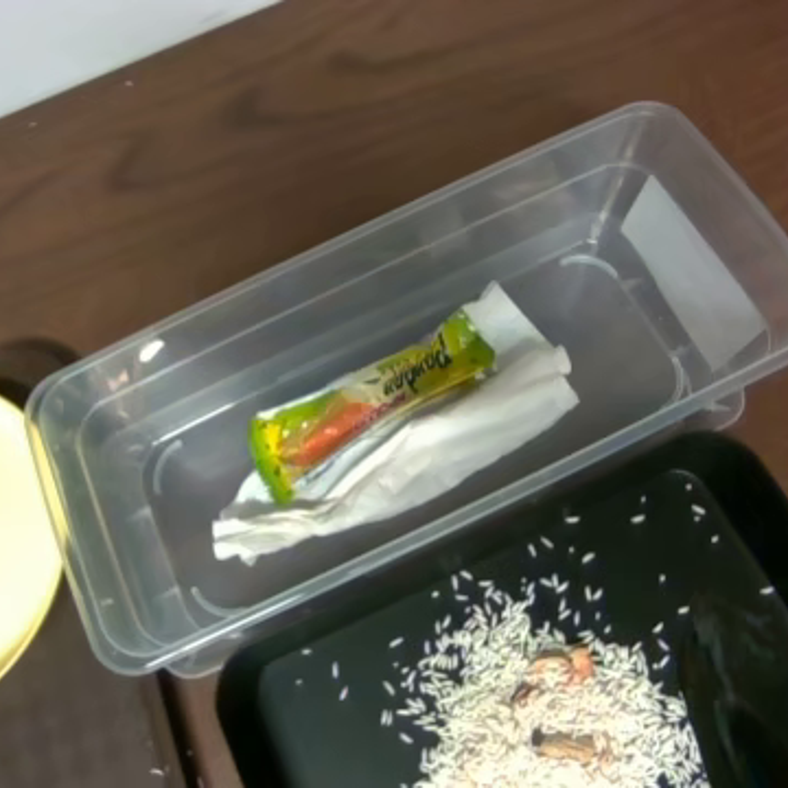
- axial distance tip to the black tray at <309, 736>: 0.169 m
